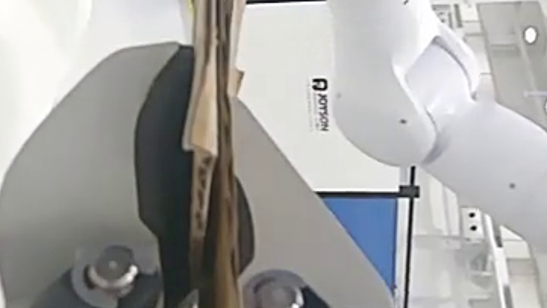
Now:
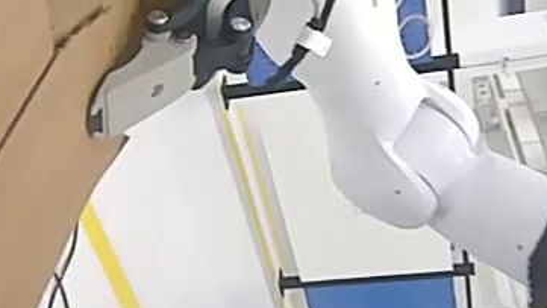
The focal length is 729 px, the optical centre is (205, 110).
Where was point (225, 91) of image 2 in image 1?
out of view
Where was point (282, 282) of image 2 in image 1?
hidden
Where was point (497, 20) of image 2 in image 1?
out of view
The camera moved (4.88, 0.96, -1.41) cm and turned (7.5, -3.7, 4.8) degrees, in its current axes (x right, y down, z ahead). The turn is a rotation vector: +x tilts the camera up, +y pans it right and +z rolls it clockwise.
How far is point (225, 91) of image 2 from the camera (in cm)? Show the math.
Match in image 1: out of view, so can't triangulate
Depth: about 368.0 cm
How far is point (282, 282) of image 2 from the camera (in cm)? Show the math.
Match in image 1: hidden, so can't triangulate
Depth: about 438.9 cm
